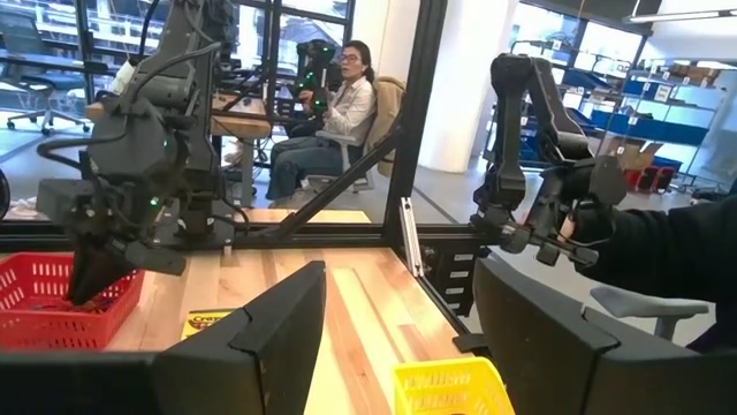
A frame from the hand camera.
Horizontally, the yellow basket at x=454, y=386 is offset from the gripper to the right.
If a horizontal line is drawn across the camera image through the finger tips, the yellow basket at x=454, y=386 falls below it.
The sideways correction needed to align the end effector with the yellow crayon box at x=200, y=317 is 22 cm left.
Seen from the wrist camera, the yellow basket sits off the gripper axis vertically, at 25 cm down.
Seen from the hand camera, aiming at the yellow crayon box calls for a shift down.
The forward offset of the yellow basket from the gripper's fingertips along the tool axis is 21 cm.
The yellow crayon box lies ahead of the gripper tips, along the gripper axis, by 29 cm.
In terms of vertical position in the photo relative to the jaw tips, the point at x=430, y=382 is further down.
